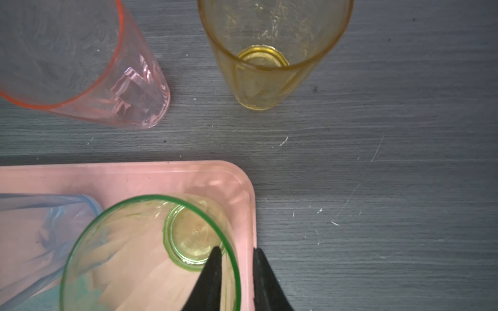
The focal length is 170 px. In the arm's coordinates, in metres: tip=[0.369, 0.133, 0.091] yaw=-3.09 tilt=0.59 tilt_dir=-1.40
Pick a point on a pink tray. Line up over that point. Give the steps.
Pink tray: pixel (135, 177)
Going straight down, the gripper lands at: (236, 255)
Offset right in the picture ~ -0.108 m
Offset up in the picture ~ 0.041 m
Picture right, in the arm's axes = (cos(yaw), sin(yaw)) = (cos(-3.09), sin(-3.09)) = (-0.999, -0.052)
Picture up, in the arm's axes = (-sin(yaw), cos(yaw)) = (0.052, -0.999)
Move = offset right * picture right + offset up * picture up = -0.108 * (-0.999, -0.052) + 0.041 * (0.052, -0.999) = (0.110, -0.035) m
New position = tip + move = (0.369, 0.133) + (0.110, -0.035) = (0.479, 0.098) m
Length of the move = sqrt(0.110**2 + (-0.035)**2) = 0.115 m
Lined up before moving (within 0.02 m)? 0.115 >= 0.02, so no
